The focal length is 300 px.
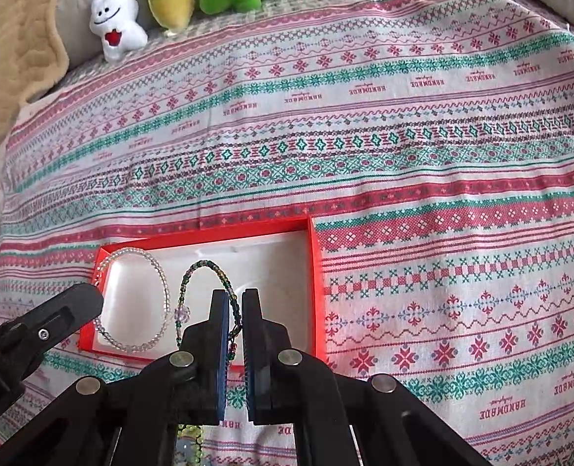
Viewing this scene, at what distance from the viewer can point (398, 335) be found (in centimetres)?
19.3

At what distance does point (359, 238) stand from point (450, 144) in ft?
0.43

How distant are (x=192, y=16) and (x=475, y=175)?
23.95 inches

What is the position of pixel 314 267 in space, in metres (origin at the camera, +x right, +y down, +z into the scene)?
(0.016, 0.020, 0.176)

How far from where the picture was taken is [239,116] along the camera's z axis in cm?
31.3

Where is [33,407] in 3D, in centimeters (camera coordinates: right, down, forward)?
(-27.1, 20.6, 20.7)

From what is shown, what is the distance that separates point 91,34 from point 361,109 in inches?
26.67

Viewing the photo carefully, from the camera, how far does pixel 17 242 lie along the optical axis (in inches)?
13.01

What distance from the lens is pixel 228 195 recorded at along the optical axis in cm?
27.1

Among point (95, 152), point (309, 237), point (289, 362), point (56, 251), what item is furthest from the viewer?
point (95, 152)

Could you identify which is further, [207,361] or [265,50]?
[265,50]

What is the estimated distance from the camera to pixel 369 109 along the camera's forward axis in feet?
0.95

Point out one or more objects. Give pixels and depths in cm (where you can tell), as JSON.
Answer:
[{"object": "red box", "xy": [314, 282], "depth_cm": 17.1}, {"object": "green-bead bracelet", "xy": [202, 265]}, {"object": "clear-bead bracelet", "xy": [166, 299]}]

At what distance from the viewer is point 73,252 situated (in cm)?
28.3

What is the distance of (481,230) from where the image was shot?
0.676 feet

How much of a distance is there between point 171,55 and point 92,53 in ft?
1.36

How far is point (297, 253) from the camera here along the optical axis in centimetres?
19.9

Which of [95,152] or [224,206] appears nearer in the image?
[224,206]
